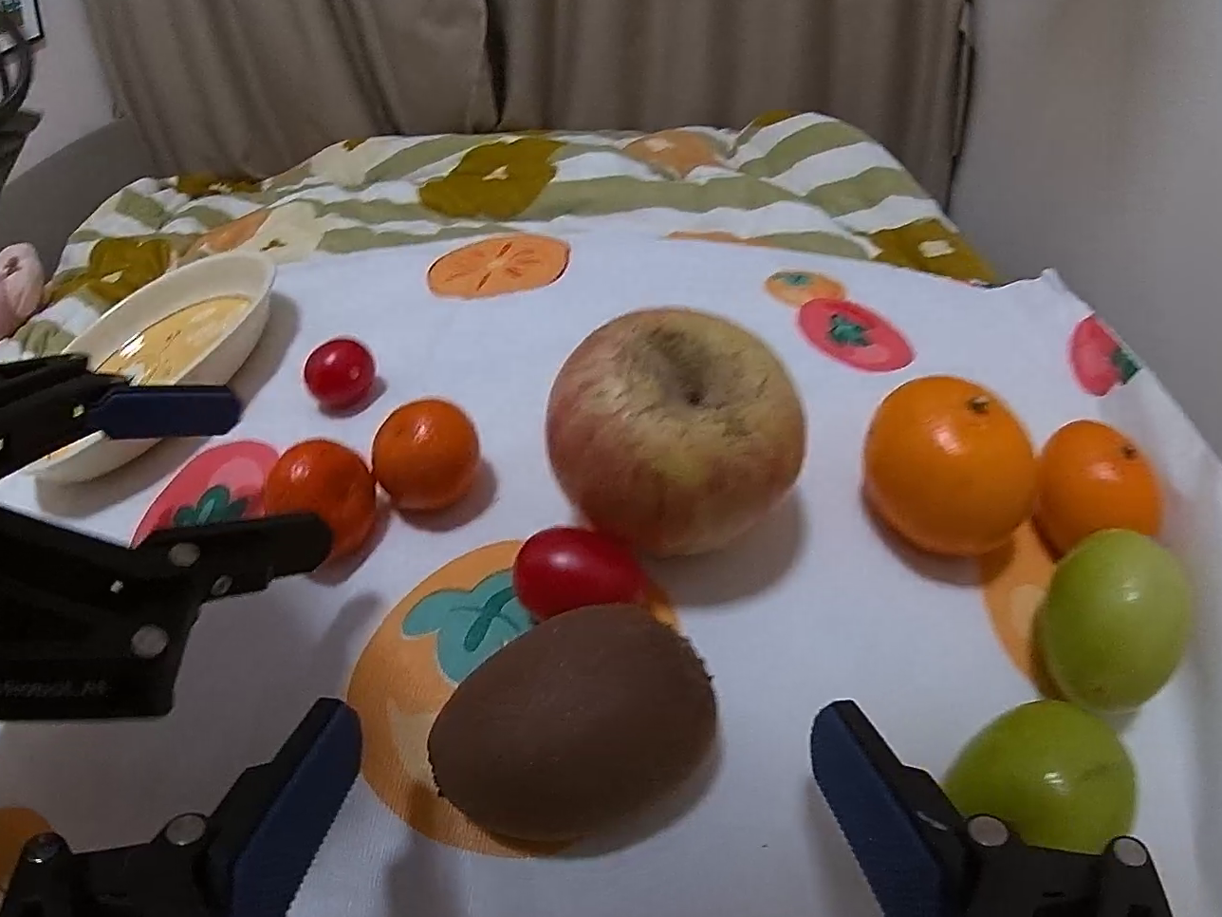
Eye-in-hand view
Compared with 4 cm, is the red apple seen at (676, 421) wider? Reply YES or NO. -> YES.
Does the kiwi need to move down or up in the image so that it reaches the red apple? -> Up.
